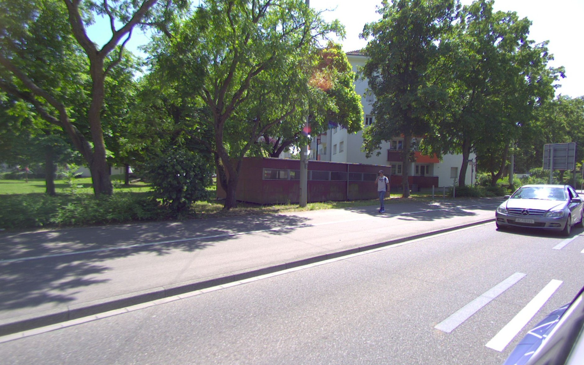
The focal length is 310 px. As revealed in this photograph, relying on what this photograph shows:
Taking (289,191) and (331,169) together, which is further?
(331,169)

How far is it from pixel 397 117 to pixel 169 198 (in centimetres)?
1333

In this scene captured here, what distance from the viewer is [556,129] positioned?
2482 cm

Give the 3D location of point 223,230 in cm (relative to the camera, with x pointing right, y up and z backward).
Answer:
(-170, -115, -772)

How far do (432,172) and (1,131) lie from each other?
1449 inches

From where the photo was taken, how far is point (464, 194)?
23.8 metres

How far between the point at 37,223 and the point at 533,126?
2915 cm

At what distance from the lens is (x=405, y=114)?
19961 millimetres

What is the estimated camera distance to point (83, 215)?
7.60m

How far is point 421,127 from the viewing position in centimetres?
1879

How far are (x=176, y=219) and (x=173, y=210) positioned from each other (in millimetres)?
365

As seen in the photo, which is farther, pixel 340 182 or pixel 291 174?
pixel 340 182

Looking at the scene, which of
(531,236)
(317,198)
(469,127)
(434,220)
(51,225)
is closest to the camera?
(51,225)

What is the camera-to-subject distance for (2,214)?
262 inches

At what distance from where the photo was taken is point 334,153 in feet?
132

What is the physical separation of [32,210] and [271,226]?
563 centimetres

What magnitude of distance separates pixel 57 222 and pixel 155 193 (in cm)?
240

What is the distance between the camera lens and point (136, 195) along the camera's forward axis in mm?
9079

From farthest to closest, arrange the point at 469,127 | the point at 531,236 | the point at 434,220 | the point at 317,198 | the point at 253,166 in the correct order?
1. the point at 469,127
2. the point at 317,198
3. the point at 253,166
4. the point at 434,220
5. the point at 531,236

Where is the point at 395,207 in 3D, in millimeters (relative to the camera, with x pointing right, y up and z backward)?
(4712, -1108, -14142)

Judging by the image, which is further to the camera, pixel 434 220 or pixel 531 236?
pixel 434 220

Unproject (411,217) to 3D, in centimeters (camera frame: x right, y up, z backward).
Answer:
(433, -122, -1129)

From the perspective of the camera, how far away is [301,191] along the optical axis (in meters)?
13.7
